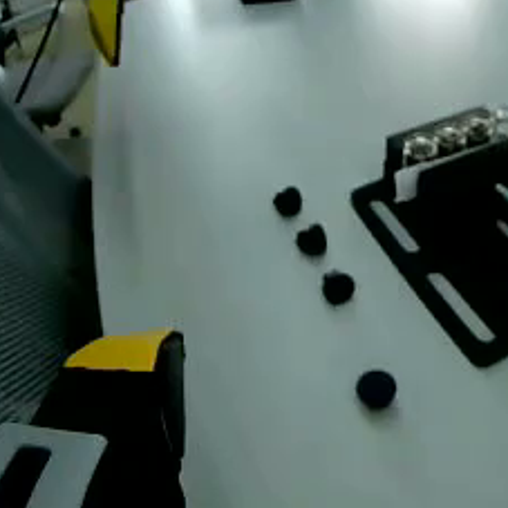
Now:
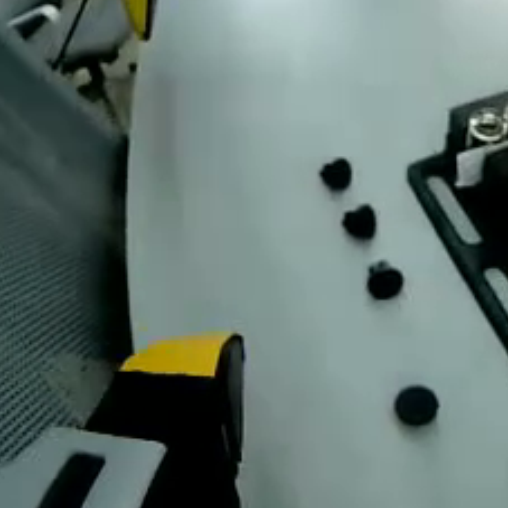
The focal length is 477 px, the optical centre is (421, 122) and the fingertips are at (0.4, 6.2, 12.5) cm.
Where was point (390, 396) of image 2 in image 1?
[352, 381]
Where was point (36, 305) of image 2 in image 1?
[6, 319]
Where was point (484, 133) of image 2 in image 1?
[417, 153]
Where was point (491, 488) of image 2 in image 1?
[448, 461]
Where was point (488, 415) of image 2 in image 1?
[441, 395]
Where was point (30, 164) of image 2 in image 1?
out of view
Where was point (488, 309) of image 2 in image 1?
[433, 306]
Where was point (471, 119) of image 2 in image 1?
[405, 143]
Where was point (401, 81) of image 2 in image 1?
[342, 116]
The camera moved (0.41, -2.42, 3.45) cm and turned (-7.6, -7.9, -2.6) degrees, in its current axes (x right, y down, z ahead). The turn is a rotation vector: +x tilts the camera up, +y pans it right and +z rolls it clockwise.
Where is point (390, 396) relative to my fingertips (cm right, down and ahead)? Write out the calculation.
Same point in image 1: (352, 381)
Lens distortion: significant, but it mostly cancels in the depth
Without the rotation = (352, 381) rotated by (7.6, 7.9, 2.6) degrees = (411, 300)
Shift in y = 300 - 396 = -96 px
Pixels from centre = 300 - 122 = 178 px
Depth = (focal length * move down - pixels from centre * move ahead) / shift = (477 * (-2.42) - 178 * 3.45) / (-96) = (-1154.34 - 614.1) / (-96) = -1768.44 / (-96) = 18.4 cm
Right of the camera ≈ -1.4 cm
Down from the camera ≈ 12.0 cm
From the fingertips = (right, down, depth) - fingertips = (-1.4, 12.0, 18.4) - (0.4, 6.2, 12.5) = (-1.8, 5.8, 5.9) cm
Is that point where the fingertips would close? no
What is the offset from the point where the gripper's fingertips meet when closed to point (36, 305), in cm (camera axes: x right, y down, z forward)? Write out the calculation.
Same point in image 1: (6, 319)
Lens distortion: too large to triangulate
Estimated depth ≈ 17.5 cm
Right of the camera ≈ -20.2 cm
Down from the camera ≈ 9.6 cm
From the fingertips = (right, down, depth) - fingertips = (-20.2, 9.6, 17.5) - (0.4, 6.2, 12.5) = (-20.6, 3.4, 5.0) cm
Is that point where the fingertips would close? no
